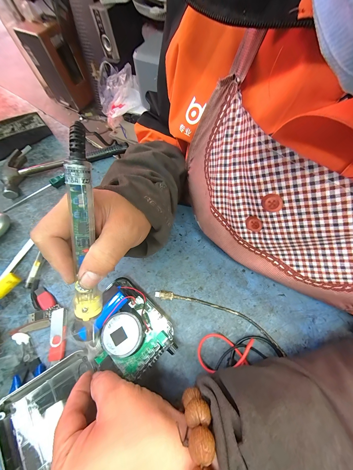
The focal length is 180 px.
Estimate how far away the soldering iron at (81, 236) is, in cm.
16.1
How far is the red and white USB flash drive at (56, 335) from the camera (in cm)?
24.8
